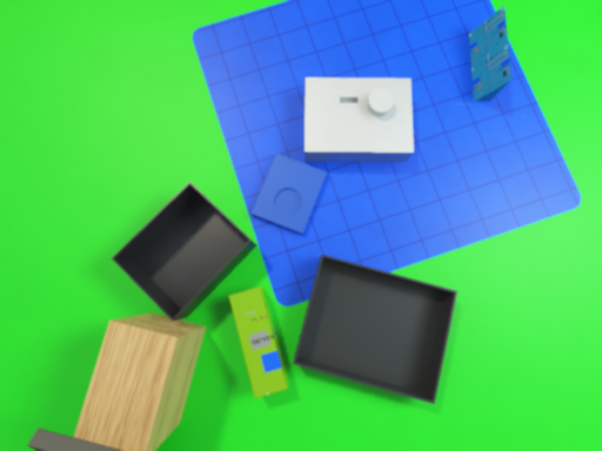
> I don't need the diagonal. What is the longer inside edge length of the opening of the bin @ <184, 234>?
4.5in
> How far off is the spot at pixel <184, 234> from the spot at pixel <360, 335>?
9.6in
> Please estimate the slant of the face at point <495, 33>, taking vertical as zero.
21°
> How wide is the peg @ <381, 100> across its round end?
1.1in
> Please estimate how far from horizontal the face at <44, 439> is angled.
32°
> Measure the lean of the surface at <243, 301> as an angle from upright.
90°
